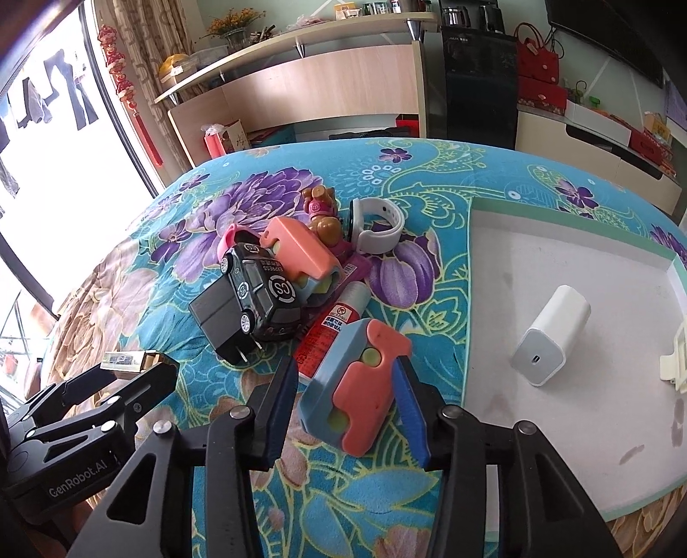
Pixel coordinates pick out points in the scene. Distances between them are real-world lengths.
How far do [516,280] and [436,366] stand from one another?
9.3 cm

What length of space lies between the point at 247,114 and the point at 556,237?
1.74 meters

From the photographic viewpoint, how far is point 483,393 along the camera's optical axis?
0.12 meters

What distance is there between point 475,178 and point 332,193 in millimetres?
165

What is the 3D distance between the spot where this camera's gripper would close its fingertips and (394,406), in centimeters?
3.6

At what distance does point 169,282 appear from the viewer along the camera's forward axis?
0.23 metres

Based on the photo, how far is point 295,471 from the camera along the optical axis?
118 millimetres

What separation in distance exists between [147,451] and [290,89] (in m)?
1.61

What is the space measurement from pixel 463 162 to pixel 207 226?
326 millimetres

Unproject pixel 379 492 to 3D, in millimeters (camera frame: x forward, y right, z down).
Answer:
(104, 19, 99)

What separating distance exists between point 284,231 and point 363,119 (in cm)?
150.9

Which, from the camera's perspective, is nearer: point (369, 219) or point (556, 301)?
point (556, 301)

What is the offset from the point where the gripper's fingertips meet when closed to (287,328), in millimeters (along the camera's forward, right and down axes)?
(18, -32, -18)

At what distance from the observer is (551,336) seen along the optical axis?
0.305 feet

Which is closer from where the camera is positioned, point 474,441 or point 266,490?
point 474,441

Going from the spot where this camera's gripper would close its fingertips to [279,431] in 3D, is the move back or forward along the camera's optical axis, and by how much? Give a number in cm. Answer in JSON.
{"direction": "back", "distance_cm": 5.1}

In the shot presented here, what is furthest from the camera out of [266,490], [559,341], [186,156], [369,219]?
[186,156]

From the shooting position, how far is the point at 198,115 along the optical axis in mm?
1063

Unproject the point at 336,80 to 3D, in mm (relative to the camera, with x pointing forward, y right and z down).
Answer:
(1024, -28, -1109)

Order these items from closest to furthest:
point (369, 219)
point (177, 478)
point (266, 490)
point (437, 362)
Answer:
point (177, 478) < point (266, 490) < point (437, 362) < point (369, 219)

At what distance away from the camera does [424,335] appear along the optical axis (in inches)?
6.21

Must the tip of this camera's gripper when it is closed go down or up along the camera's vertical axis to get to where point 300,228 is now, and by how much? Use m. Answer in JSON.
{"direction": "up", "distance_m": 0.081}

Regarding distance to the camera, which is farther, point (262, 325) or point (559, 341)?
point (262, 325)

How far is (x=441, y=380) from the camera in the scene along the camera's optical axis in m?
0.14

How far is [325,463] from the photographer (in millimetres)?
119

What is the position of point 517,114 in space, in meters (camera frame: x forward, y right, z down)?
(0.745, 0.758, -0.785)

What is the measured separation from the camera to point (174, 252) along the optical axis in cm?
27.2
